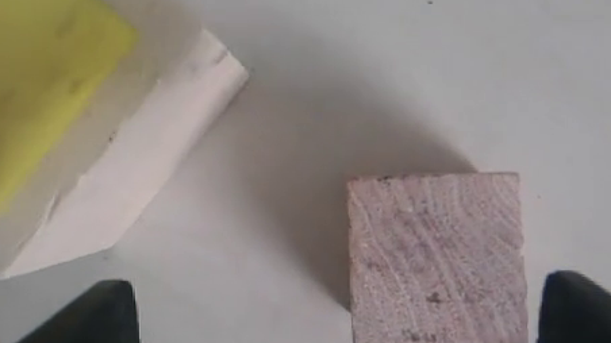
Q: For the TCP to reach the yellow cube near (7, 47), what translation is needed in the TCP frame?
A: Left: 5.9 centimeters; up: 4.7 centimeters; forward: 1.9 centimeters.
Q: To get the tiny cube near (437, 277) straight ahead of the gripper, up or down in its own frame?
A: Down.
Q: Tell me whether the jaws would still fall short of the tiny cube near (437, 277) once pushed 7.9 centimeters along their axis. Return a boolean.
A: False
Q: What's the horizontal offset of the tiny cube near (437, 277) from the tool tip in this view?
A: Right: 2.9 centimeters.
